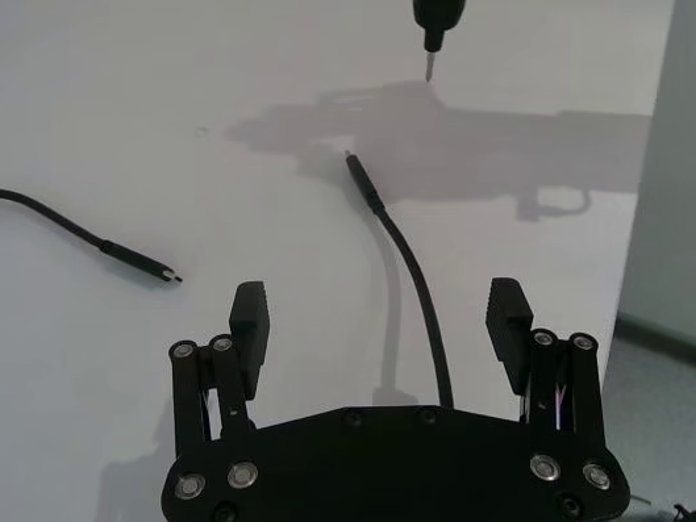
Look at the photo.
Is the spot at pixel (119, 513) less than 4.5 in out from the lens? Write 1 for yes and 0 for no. 0
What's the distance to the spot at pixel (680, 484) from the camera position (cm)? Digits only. 94
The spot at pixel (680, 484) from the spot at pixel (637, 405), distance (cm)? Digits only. 15
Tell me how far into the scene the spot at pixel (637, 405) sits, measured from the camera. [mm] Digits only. 1030
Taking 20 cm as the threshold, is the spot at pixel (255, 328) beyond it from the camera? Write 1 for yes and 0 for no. 0
